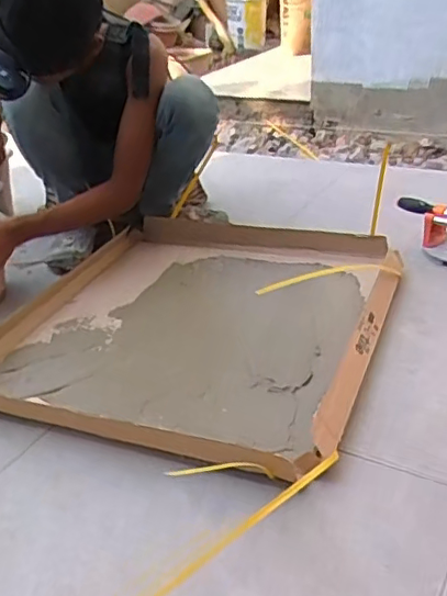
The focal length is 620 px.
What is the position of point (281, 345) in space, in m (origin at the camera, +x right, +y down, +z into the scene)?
(0.101, 0.082, 1.071)

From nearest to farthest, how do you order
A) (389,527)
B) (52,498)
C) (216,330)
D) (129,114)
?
(389,527) < (52,498) < (216,330) < (129,114)

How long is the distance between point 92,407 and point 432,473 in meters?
0.506

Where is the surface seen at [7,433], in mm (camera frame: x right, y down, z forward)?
(-330, 206, 937)

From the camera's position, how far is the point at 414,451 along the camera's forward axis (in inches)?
33.13

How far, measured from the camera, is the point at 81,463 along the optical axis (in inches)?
33.85

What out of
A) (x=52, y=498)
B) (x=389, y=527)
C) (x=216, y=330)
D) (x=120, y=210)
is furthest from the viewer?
(x=120, y=210)

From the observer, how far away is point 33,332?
1.143m

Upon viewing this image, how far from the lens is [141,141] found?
136.5 centimetres

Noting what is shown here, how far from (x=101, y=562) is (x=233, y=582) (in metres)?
0.162

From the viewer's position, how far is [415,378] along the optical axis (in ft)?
3.217

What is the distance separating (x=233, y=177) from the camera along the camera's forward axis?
1808 millimetres

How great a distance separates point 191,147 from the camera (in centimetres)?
131.2

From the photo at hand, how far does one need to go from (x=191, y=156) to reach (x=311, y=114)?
108.7 centimetres

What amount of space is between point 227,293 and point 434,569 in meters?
0.697

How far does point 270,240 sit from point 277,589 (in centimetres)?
80.6

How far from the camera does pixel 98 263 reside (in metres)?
1.338

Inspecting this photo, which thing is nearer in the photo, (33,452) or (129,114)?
(33,452)

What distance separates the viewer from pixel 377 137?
87.56 inches

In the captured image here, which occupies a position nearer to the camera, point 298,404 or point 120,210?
point 298,404

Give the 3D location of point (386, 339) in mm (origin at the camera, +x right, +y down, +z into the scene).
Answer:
(281, 72, 1063)

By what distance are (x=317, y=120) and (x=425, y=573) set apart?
1875mm

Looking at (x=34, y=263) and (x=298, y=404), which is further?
(x=34, y=263)
